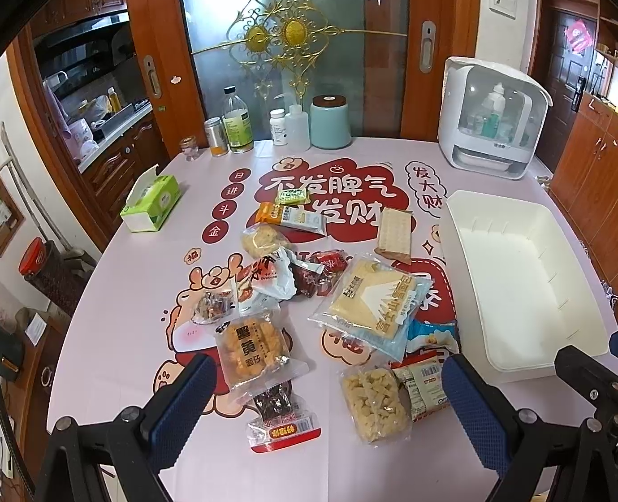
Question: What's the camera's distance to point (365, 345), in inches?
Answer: 12.7

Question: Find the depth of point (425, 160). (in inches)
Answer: 25.0

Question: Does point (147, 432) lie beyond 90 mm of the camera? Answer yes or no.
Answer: No

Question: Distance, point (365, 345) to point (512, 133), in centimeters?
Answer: 60.7

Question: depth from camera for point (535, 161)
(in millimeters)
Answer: 2043

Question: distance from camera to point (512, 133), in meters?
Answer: 0.485

